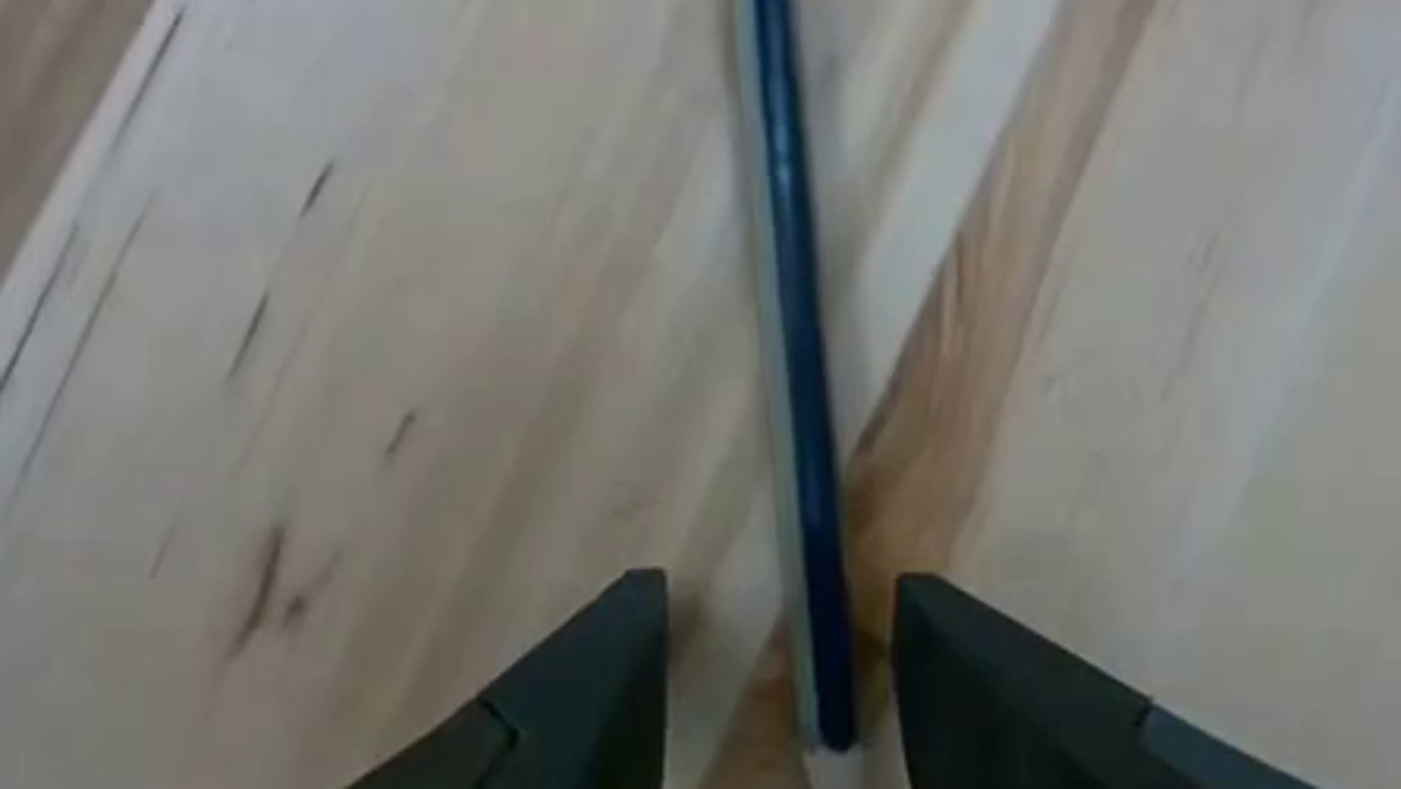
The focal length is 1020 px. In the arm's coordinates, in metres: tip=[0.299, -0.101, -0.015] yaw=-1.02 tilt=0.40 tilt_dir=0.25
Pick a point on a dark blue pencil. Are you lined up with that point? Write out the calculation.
Dark blue pencil: at (790, 381)
Going straight down, the gripper lands at: (798, 626)
Offset right in the picture: about -0.002 m
Offset up in the picture: about 0.026 m
Picture right, in the arm's axes = (cos(yaw), sin(yaw)) = (cos(-1.02), sin(-1.02)) = (0.523, -0.852)
Picture up, in the arm's axes = (-sin(yaw), cos(yaw)) = (0.852, 0.523)
Move = offset right * picture right + offset up * picture up = -0.002 * (0.523, -0.852) + 0.026 * (0.852, 0.523) = (0.021, 0.015) m
Goal = tip + move = (0.299, -0.101) + (0.021, 0.015) = (0.320, -0.086) m
Distance to move = sqrt(0.021^2 + 0.015^2) = 0.026 m
Lined up (within 0.02 m)? 0.026 >= 0.02, so no
